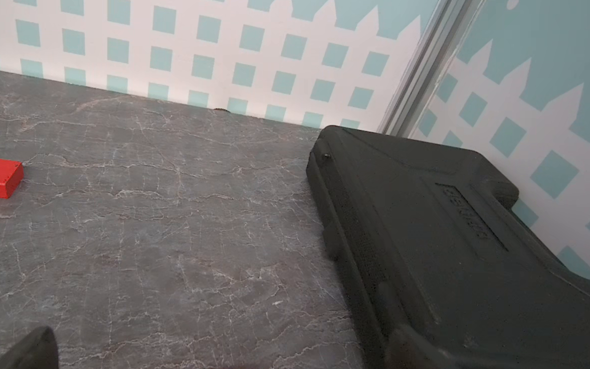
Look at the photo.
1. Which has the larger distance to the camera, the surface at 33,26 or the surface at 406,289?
the surface at 33,26
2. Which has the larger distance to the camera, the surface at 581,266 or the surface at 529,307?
the surface at 581,266
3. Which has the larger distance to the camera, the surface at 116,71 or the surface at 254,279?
the surface at 116,71
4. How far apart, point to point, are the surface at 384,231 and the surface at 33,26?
49.7 centimeters
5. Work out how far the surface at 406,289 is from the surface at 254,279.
10.6 centimeters
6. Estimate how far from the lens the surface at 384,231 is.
25.4 centimeters
